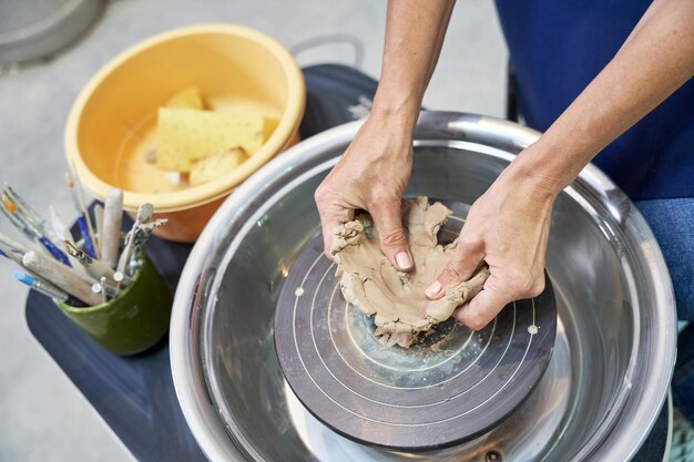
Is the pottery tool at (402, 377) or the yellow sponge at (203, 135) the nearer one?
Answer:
pottery tool
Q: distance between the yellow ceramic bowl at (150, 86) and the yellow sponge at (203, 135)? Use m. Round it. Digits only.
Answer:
0.11
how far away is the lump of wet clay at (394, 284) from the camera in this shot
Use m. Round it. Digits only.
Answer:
0.82
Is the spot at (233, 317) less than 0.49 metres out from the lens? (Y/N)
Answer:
N
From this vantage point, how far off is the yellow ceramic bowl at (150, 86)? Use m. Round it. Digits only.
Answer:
1.10
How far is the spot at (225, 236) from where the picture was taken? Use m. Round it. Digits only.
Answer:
0.87
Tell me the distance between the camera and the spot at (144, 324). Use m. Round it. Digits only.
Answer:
0.91
